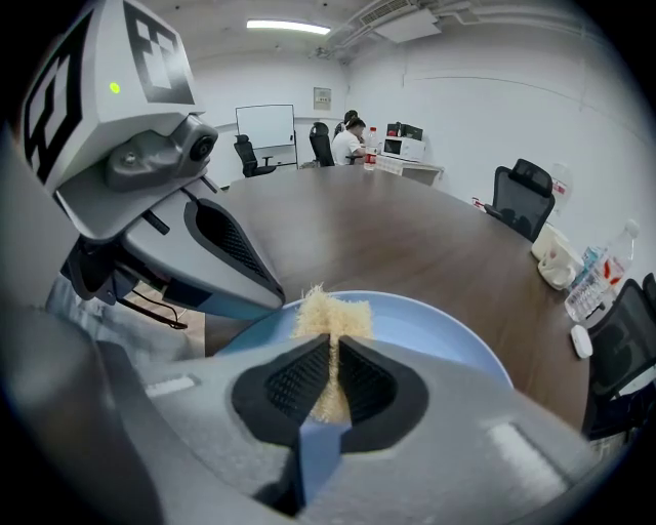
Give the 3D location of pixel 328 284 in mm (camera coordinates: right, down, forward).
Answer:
(-2, 33, 192)

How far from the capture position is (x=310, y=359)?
82 mm

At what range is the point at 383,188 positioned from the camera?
520 mm

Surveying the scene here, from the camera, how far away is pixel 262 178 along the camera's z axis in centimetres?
63.7

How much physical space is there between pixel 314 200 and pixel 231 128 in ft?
13.487

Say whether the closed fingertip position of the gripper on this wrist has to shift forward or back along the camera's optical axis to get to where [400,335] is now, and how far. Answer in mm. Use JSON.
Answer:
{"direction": "forward", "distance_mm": 21}

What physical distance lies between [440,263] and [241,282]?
0.885 feet

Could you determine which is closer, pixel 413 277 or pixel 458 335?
pixel 458 335

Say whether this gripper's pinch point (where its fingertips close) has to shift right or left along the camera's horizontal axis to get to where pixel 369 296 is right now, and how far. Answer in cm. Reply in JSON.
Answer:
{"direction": "right", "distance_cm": 4.2}

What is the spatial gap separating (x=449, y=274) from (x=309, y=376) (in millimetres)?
235

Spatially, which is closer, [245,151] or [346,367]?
[346,367]

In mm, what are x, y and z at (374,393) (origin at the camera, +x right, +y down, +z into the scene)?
(23, 69, 63)

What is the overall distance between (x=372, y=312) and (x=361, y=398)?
0.072 meters

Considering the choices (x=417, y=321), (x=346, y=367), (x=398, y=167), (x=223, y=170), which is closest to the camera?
(x=346, y=367)

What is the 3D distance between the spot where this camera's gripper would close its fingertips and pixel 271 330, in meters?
0.048

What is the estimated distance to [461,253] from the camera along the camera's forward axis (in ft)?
0.790

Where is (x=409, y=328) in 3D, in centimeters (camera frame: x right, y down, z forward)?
(7.2, 6.4, 12.5)

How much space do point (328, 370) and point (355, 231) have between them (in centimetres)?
23.6

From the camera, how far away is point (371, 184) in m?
0.555

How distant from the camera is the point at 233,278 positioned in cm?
8.0

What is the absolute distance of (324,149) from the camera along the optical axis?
1.788 metres

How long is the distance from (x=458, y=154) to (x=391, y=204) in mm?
2529

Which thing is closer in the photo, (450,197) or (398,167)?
(450,197)

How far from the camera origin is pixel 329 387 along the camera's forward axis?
0.330 feet

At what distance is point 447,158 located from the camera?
71.38 inches

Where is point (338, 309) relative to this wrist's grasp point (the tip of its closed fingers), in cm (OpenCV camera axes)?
(1.4, -1.2, 1.4)

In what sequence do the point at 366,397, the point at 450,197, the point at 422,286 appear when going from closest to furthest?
the point at 366,397 → the point at 422,286 → the point at 450,197
